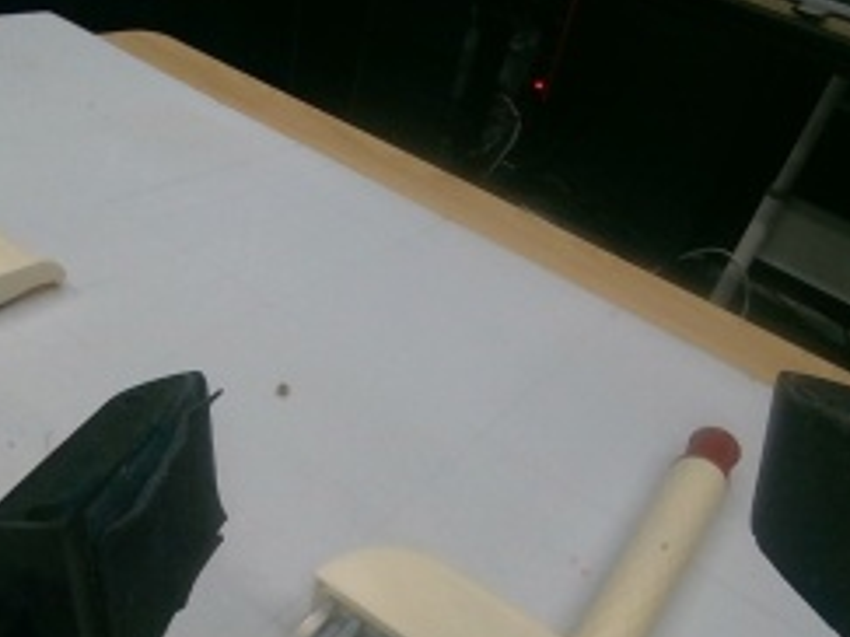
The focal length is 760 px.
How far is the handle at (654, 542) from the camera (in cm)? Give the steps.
Physical size ≈ 2.0 cm
Opposite edges: (636, 532), (688, 561)
Apparent size = √((688 − 636)² + (561 − 532)²) = 60 px
Distance from the camera = focal length × physical size / apparent size = 760 × 2.0 / 60 = 25.3 cm
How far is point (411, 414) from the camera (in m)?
0.320
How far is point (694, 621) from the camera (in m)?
0.267
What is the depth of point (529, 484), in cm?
30.3
